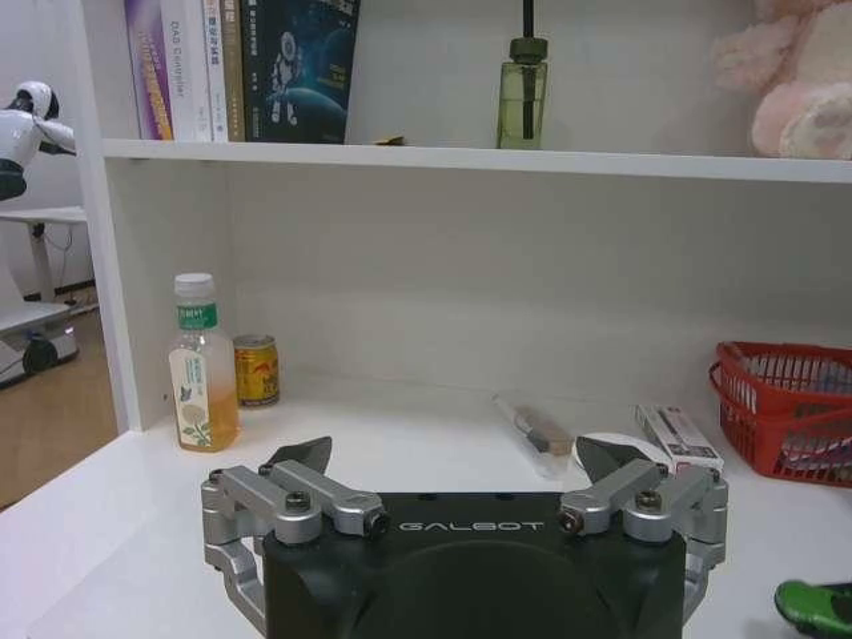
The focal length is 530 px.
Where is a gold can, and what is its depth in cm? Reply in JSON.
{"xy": [256, 353], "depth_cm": 70.0}
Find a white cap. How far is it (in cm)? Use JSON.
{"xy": [191, 285], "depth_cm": 56.6}
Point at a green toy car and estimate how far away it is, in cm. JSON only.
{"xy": [818, 611], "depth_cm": 35.7}
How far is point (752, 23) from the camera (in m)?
0.615
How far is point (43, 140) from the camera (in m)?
2.576
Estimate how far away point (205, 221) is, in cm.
74.3
